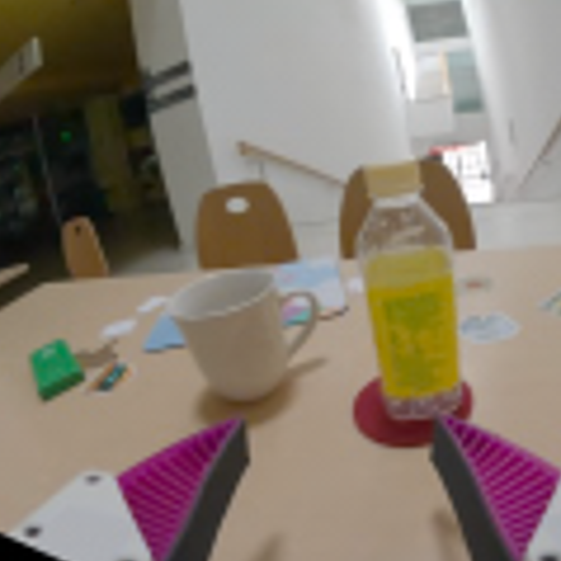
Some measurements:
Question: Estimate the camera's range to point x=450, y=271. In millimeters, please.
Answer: 223

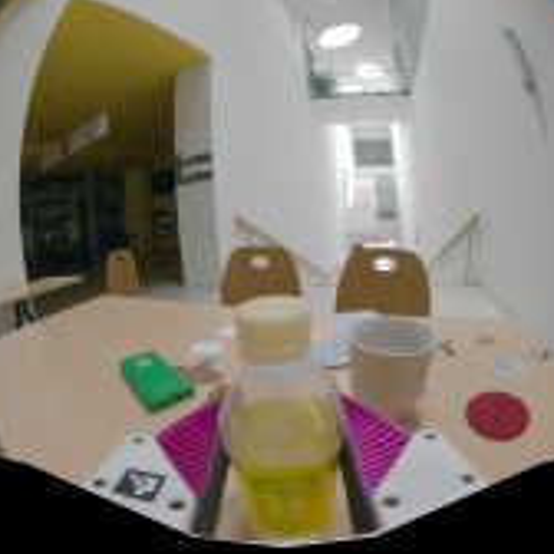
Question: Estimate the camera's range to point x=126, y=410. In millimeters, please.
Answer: 292

